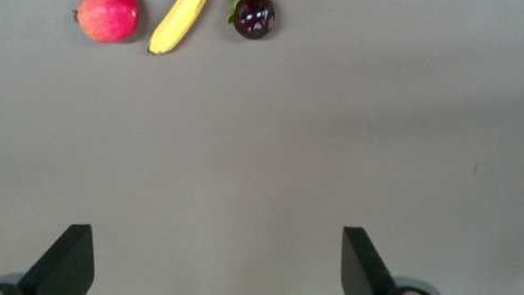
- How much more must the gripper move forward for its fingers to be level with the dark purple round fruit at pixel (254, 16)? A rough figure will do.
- 0.41 meters.
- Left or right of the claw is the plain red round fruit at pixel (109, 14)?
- Left.
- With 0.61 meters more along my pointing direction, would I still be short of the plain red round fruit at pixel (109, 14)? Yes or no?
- No.
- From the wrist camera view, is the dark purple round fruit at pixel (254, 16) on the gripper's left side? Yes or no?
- No.
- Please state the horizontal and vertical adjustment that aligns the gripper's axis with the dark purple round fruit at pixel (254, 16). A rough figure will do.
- 0.02 meters to the right; 0.12 meters up.
